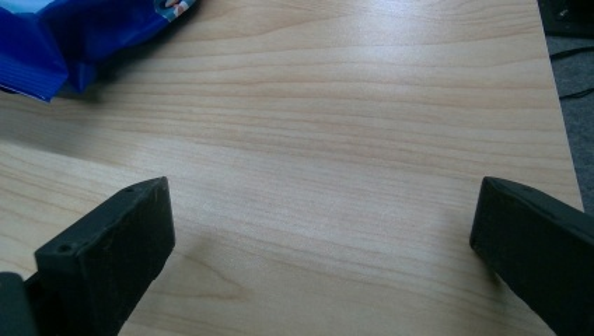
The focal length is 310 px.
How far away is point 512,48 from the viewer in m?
0.137

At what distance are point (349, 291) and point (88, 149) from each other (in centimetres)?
11.4

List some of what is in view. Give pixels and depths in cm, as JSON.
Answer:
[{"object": "blue pack", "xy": [63, 42], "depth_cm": 11.0}]

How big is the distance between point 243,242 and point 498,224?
0.240ft

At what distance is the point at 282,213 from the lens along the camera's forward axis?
0.344ft

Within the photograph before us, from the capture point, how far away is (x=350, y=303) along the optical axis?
0.090m

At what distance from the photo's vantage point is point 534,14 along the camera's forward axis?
0.146 m

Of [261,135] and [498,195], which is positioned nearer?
[498,195]

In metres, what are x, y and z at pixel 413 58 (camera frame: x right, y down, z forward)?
(0.053, -0.050, 0.137)

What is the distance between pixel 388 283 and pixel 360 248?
0.51 inches

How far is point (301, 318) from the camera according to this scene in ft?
0.292

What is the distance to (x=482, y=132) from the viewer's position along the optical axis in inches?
4.56

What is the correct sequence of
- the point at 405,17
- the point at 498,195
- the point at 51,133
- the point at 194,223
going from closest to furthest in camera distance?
the point at 498,195, the point at 194,223, the point at 51,133, the point at 405,17

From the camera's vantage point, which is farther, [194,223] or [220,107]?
[220,107]

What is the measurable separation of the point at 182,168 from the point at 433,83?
0.109m

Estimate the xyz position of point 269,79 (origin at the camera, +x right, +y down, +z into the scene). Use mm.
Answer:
(-12, -40, 136)

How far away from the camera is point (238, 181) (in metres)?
0.111

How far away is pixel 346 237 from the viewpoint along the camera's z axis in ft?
0.326
